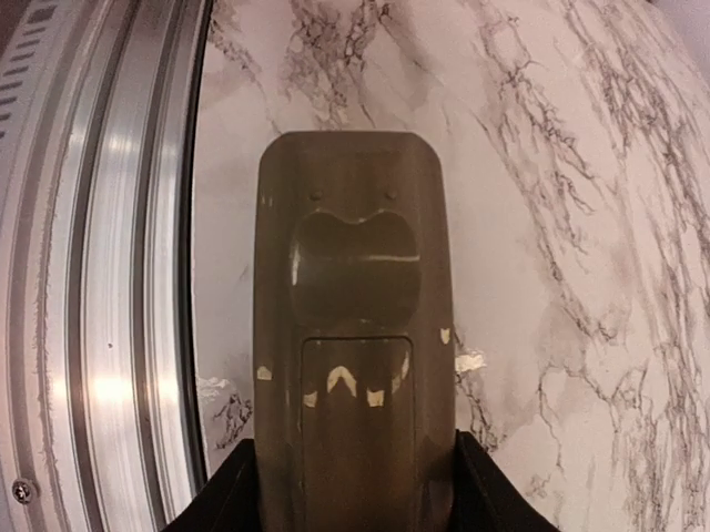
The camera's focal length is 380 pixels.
**What's the range from the camera to the surface at (x=426, y=169) in inches?**
about 3.7 inches

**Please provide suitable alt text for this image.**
A grey-beige handheld device on a marble-patterned surface beside a ridged metal strip.

**In terms of distance to the camera, which is greater: the surface at (x=523, y=386) or the surface at (x=355, y=395)?**
the surface at (x=523, y=386)

**5 inches: is the slim grey-beige remote control at pixel (x=354, y=333) farther than that from the camera?**
no

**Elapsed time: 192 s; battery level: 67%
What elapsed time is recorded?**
The recorded elapsed time is 192 s.

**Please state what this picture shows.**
The picture shows a grey-beige, remote-like handheld device lying on a marble-patterned surface, with dark gripper fingers at the bottom edge and a ridged metal strip on the left.

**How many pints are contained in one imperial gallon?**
Eight pints

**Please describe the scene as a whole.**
A glossy grey-beige object resembling the back of a remote control occupies the centre of the view, with dark gripper fingers on either side of its lower end. Beneath it is a pale surface with dark, marble-like veins. A shiny, ridged metal strip runs along the left side.

